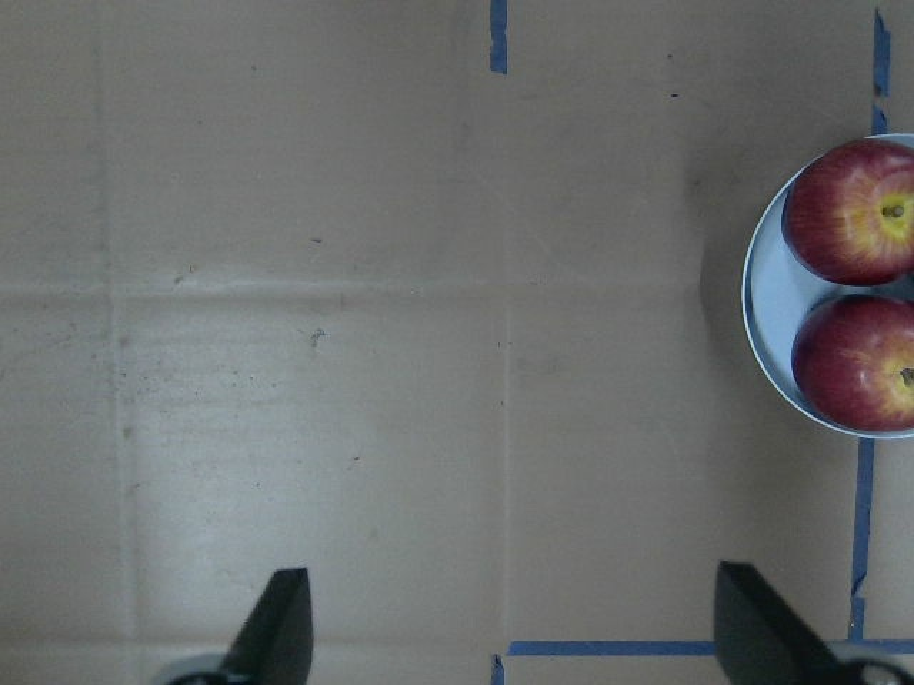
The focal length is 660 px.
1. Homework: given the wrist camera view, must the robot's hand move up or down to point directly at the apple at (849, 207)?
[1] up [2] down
[1] up
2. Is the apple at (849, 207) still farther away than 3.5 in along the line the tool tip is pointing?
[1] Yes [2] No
[1] Yes
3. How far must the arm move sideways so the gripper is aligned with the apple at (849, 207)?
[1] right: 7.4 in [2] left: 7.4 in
[1] right: 7.4 in
